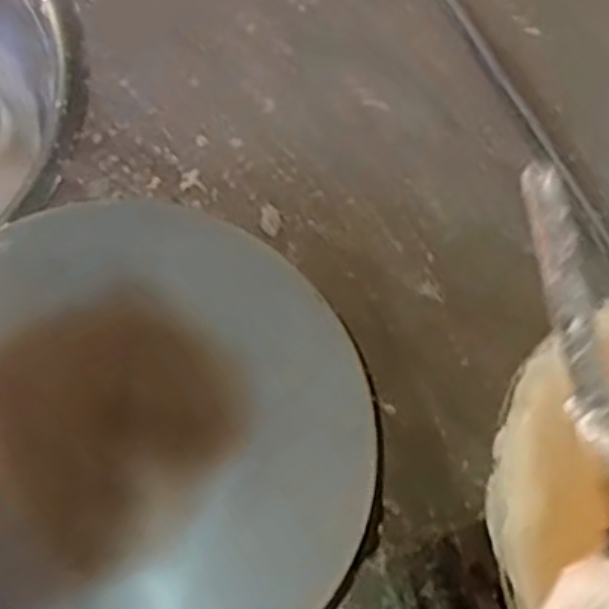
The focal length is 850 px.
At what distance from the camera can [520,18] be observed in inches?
76.29

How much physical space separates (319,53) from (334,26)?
7.6 cm

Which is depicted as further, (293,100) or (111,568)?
(293,100)

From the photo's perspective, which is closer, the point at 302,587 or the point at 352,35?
the point at 302,587

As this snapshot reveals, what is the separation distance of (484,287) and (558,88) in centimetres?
56.2

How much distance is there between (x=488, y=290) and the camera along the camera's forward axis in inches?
63.81

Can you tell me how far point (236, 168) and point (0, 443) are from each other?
1.157 m

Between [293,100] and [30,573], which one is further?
[293,100]

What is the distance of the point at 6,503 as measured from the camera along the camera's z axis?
627 millimetres

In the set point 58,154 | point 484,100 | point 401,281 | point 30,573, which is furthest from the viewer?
point 484,100

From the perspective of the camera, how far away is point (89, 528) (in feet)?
2.076

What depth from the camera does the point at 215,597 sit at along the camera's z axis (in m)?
0.626

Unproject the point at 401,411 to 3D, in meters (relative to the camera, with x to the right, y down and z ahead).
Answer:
(0.175, 0.197, 1.566)

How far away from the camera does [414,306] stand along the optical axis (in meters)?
1.632

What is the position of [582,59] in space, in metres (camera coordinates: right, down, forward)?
(0.612, -0.540, 1.969)

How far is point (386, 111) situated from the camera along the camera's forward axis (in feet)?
6.012

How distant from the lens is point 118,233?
26.95 inches

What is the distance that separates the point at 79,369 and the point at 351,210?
112.0 cm

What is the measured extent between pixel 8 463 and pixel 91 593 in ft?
0.386

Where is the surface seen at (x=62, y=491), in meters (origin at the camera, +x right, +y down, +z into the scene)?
(-0.186, 0.144, 0.638)

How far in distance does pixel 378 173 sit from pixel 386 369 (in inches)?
16.68

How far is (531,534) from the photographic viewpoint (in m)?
0.650

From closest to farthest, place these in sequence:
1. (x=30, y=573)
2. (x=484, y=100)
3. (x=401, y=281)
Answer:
(x=30, y=573)
(x=401, y=281)
(x=484, y=100)
